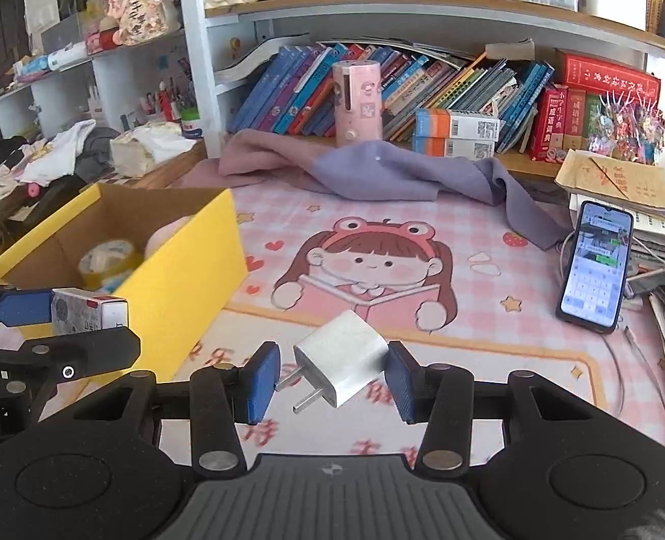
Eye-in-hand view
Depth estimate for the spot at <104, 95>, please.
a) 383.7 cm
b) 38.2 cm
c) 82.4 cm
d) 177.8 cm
c)
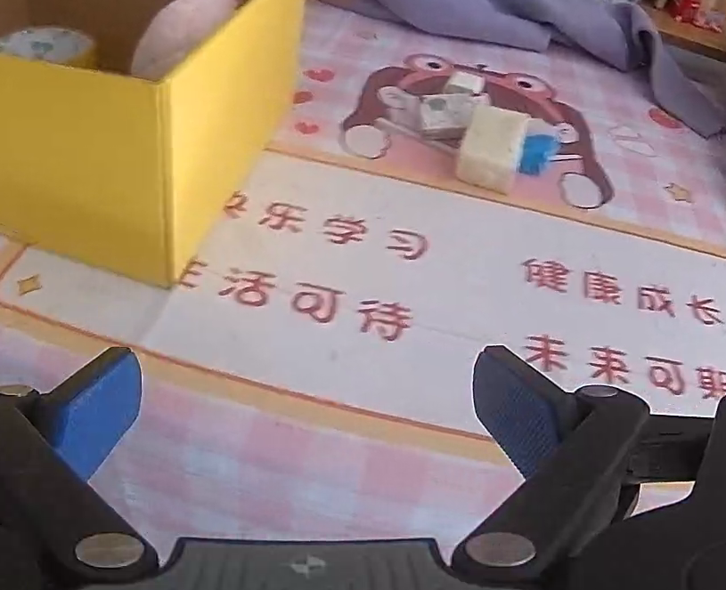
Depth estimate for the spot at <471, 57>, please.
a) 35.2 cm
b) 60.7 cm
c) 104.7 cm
b)
